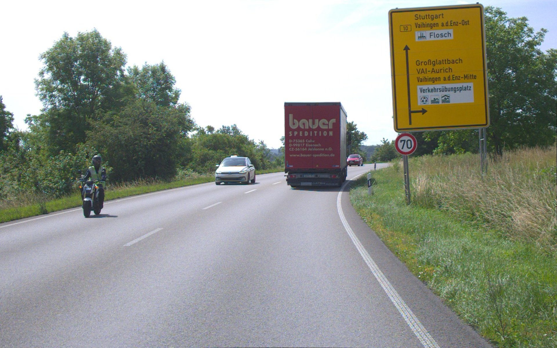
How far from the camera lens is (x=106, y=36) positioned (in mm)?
69672

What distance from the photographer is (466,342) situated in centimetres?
824

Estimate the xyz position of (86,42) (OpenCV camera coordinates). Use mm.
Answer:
(-12852, -8628, 67301)

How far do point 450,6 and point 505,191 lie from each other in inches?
312

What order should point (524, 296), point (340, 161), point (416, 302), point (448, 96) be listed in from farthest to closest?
point (340, 161), point (448, 96), point (416, 302), point (524, 296)

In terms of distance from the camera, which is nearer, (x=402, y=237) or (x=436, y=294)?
(x=436, y=294)

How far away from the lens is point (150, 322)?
909 centimetres

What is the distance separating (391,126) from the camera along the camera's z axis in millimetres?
26452

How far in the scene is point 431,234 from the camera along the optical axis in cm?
1731

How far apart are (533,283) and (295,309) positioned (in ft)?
8.18

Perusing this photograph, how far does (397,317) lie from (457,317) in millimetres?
574

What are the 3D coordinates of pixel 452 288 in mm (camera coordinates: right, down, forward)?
(1959, 1306, 11062)

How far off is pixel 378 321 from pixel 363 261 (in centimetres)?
515

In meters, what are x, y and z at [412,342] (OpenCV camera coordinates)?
(1.13, 1.42, 8.27)

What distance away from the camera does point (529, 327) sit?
888cm

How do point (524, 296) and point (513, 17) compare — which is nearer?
point (524, 296)

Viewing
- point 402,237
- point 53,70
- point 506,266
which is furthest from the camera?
point 53,70

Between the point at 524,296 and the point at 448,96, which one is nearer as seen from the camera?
the point at 524,296

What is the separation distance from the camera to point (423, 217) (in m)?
20.4

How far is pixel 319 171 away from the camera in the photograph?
50914 mm

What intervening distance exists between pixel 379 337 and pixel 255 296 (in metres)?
2.69

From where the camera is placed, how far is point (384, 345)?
318 inches

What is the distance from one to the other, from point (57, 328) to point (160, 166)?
51.5 meters
